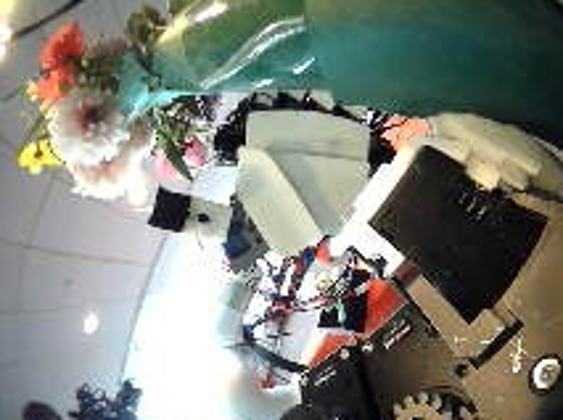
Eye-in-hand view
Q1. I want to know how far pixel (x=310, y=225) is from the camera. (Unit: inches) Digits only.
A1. 4.9

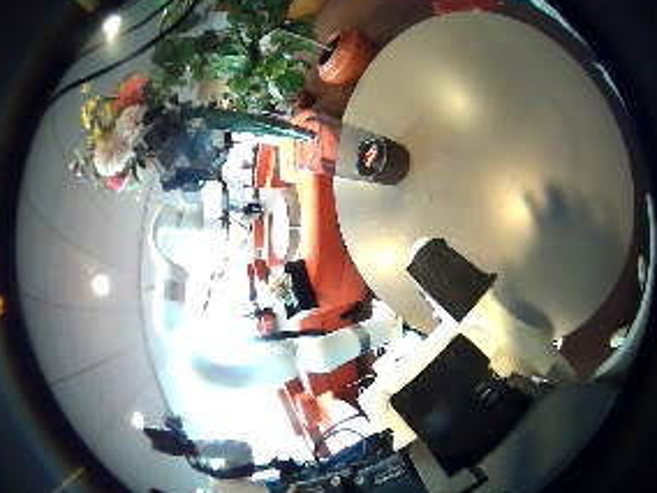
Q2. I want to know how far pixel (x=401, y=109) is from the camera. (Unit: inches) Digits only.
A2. 14.5

